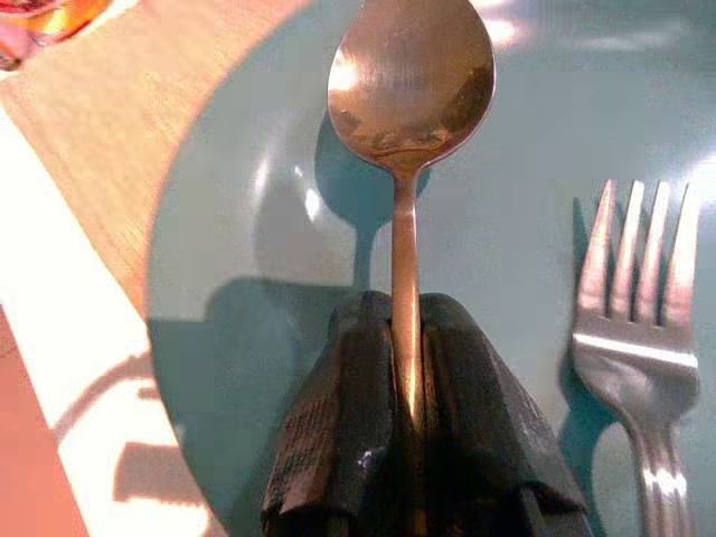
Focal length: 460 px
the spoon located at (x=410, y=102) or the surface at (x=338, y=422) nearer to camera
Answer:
The surface at (x=338, y=422).
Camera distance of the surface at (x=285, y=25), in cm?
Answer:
Somewhere near 15.4cm.
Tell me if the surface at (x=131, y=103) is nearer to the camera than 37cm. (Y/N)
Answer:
Y.
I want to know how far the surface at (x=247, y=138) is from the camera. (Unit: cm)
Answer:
It's 14.1cm away.
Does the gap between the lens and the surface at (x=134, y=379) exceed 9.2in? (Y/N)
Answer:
N.
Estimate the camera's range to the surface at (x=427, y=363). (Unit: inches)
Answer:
Around 3.0in.
